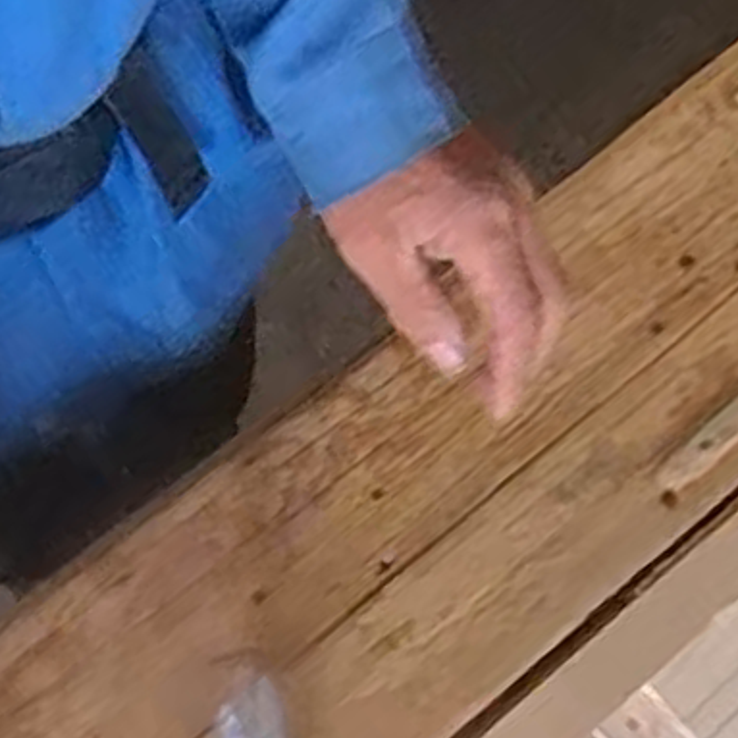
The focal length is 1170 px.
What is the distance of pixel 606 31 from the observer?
1.729m

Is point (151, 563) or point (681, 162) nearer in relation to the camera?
point (151, 563)

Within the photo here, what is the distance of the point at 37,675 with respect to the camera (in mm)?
539

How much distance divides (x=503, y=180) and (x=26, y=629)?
0.306m

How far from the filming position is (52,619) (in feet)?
1.802

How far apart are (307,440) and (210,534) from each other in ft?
0.222

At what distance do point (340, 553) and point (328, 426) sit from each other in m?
0.065

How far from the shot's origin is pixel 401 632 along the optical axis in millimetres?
554

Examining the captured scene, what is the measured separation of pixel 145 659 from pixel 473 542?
0.546 ft

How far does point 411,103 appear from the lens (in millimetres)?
454

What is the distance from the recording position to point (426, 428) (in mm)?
592

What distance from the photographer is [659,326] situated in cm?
61.6

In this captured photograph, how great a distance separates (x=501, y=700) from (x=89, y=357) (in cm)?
28.5

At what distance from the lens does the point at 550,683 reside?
55.3 centimetres

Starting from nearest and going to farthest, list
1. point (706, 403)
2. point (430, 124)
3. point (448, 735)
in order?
point (430, 124) < point (448, 735) < point (706, 403)

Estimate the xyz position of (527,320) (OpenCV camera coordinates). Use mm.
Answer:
(62, -19, 475)

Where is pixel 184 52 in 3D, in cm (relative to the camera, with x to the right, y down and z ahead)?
(-8.5, -14.4, 53.5)

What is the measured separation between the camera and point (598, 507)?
58.2 centimetres

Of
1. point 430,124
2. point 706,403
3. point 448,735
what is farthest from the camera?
point 706,403

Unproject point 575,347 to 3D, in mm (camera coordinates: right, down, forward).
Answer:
(104, -10, 609)

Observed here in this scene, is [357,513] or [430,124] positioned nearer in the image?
[430,124]

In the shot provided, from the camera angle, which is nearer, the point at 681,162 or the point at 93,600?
the point at 93,600

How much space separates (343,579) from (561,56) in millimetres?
1364
